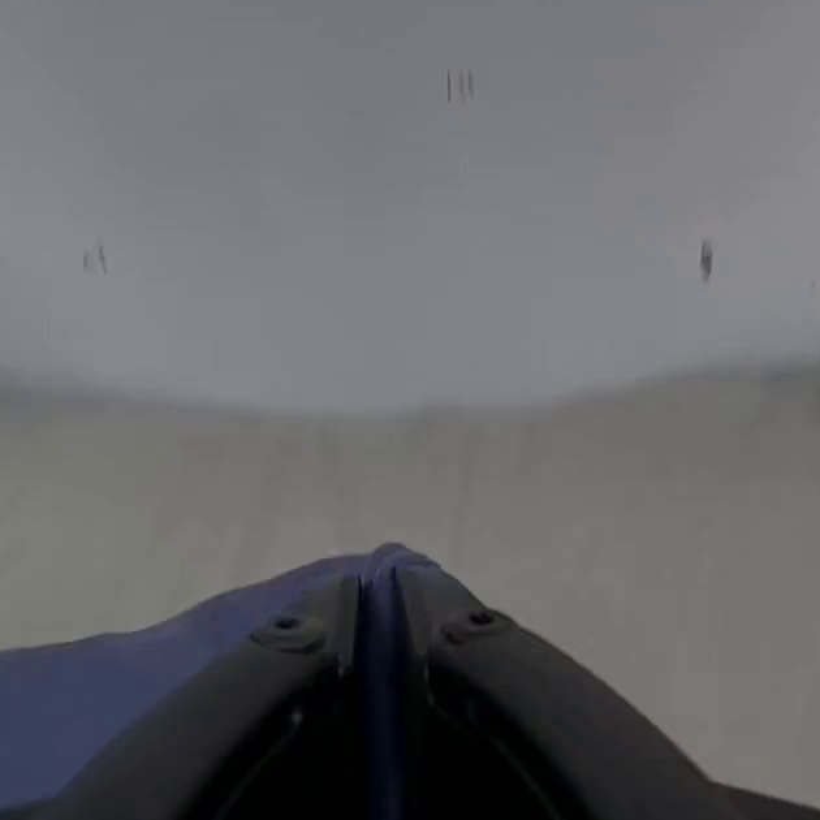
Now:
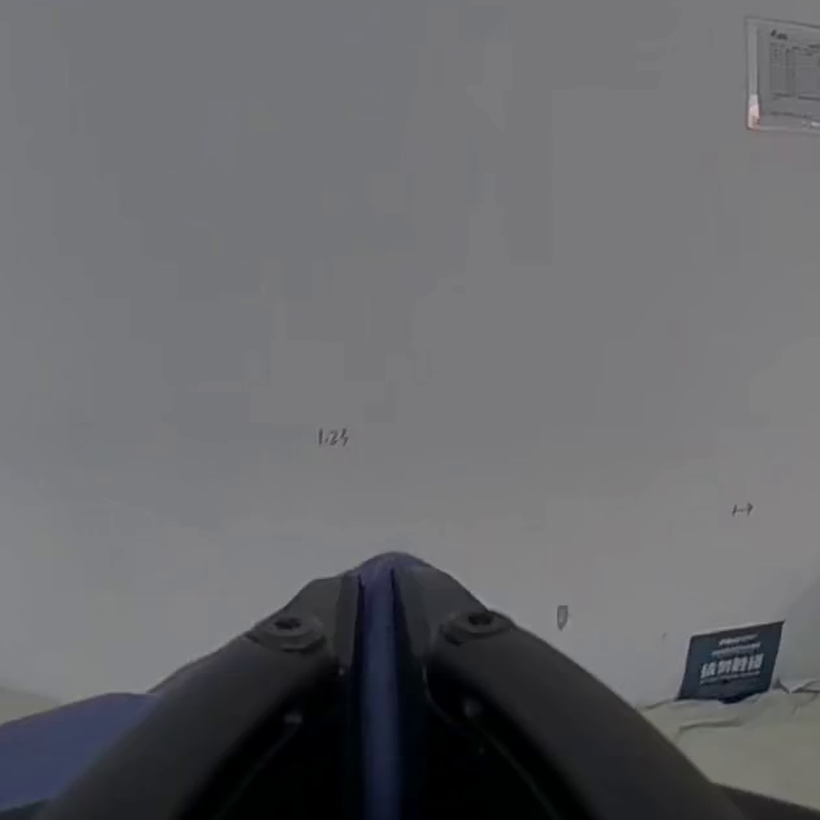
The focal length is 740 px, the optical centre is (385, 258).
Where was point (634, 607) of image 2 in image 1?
[777, 248]
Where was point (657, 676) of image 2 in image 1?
[809, 332]
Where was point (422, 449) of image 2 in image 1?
[546, 91]
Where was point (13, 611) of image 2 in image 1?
[192, 318]
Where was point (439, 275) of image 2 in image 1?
out of view
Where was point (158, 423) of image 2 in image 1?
[301, 103]
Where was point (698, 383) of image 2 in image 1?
[804, 9]
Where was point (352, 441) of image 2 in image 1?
[479, 91]
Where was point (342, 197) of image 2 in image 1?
out of view
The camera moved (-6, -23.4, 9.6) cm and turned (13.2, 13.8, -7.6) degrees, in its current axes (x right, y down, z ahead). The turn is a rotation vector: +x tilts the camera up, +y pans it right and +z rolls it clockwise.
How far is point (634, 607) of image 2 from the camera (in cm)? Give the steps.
Same point in image 1: (777, 248)
Lens distortion: too large to triangulate
Depth by eye ≈ 99.9 cm
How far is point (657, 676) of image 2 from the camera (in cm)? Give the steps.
Same point in image 1: (809, 332)
Lens distortion: too large to triangulate
Depth by eye ≈ 101.0 cm
